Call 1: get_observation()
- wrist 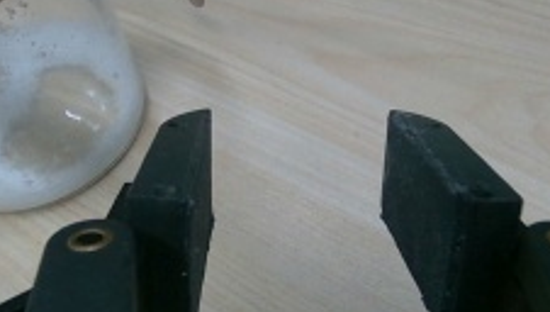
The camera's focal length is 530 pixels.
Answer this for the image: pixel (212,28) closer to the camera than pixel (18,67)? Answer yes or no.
No

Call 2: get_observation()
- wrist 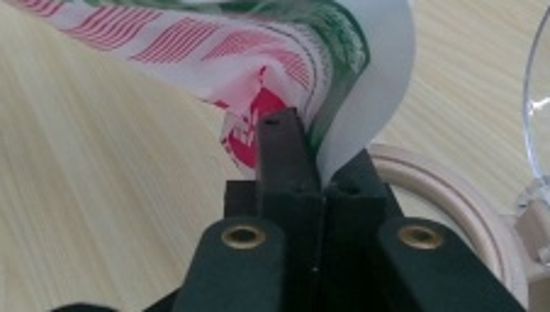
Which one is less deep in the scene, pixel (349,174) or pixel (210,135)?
Pixel (349,174), I think.

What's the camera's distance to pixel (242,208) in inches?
Roughly 3.6 inches from the viewpoint.

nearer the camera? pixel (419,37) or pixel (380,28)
Pixel (380,28) is closest.

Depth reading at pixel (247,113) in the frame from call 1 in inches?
I'd estimate 7.4 inches.

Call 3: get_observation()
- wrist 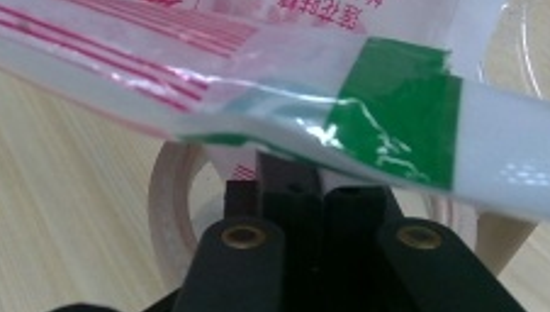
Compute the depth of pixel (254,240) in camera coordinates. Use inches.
Pixel (254,240) sits about 3.0 inches away.

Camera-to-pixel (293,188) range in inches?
Depth: 3.3 inches.

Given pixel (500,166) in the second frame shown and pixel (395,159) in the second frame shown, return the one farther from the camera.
Pixel (500,166) in the second frame shown, I'd say.

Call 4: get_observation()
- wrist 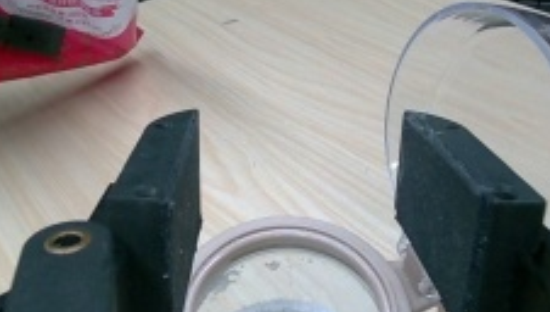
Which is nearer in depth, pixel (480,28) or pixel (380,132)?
Pixel (480,28) sits closer.

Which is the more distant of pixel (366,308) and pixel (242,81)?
That would be pixel (242,81).

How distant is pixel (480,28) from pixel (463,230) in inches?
The distance is about 3.8 inches.

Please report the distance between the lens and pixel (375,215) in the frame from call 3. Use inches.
Pixel (375,215) in the frame from call 3 sits about 3.3 inches away.

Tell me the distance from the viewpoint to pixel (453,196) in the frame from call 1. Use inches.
Roughly 2.9 inches from the viewpoint.

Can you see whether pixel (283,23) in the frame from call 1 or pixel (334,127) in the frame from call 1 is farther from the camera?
Pixel (283,23) in the frame from call 1, it's more distant.

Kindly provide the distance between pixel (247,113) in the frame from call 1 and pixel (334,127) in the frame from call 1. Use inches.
It's about 1.2 inches.

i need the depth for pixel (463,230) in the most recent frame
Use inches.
That's 3.1 inches.

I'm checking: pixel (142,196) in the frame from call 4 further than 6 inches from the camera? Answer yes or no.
No

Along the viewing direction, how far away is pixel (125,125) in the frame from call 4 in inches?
Close to 15.7 inches.

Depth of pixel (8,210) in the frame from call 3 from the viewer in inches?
Estimated at 8.9 inches.

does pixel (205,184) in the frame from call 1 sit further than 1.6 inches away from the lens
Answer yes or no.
Yes

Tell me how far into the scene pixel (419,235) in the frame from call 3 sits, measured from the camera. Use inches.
Estimated at 3.1 inches.

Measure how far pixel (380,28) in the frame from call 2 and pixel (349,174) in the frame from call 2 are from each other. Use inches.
Roughly 0.9 inches in a straight line.

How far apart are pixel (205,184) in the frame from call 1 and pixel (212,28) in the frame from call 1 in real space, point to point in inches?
Straight line: 5.5 inches.

